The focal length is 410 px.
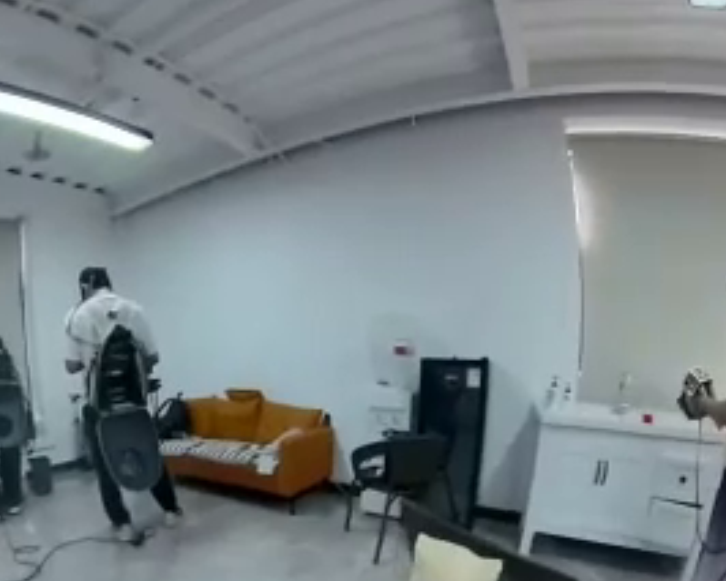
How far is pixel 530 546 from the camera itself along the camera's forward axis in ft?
6.86

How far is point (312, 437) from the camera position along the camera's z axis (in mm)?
2734

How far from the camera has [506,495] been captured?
255.0 centimetres

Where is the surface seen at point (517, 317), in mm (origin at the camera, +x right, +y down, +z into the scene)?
(969, 135, 2758)

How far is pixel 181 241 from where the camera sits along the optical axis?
3.70 metres

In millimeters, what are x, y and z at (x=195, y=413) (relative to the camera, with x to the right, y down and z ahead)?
(-1370, 973, 3146)

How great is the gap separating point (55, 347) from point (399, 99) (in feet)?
11.43

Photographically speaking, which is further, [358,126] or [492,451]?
[358,126]

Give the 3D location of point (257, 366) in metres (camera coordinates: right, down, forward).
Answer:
(-0.826, 0.589, 3.256)

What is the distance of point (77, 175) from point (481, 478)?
4245 millimetres

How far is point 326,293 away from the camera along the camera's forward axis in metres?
3.17

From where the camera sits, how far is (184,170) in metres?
3.67

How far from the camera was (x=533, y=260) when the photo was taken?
2.79 metres

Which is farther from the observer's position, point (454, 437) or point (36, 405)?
point (36, 405)

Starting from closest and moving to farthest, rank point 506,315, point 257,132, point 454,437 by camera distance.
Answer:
point 454,437, point 506,315, point 257,132

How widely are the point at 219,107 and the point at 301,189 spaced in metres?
0.85

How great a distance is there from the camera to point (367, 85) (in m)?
3.02

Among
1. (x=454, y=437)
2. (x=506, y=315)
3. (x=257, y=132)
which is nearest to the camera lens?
(x=454, y=437)

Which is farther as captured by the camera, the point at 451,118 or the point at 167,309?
the point at 167,309

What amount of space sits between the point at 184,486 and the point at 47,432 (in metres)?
1.54

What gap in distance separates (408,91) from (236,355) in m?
2.34

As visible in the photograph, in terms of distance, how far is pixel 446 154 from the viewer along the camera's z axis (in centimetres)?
305.8

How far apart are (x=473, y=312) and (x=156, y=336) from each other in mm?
2760
